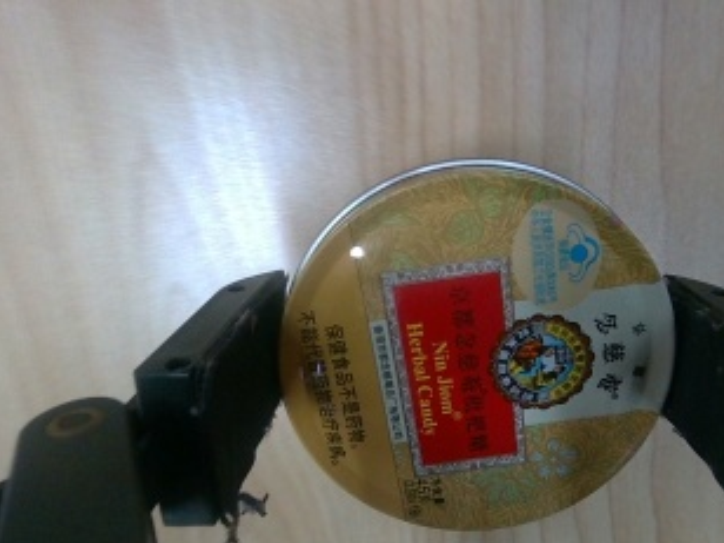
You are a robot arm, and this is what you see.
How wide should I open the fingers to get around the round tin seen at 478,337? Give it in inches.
roughly 2.5 in
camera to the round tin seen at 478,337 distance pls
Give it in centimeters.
roughly 8.2 cm
